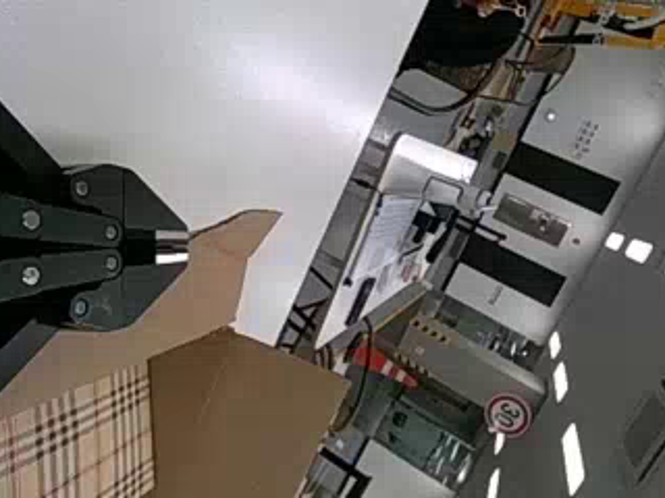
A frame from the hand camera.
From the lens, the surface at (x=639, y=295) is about 5.52 meters away.
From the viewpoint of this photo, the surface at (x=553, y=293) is 9.78 meters away.
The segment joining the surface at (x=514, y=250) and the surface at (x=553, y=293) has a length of 1.31 meters.
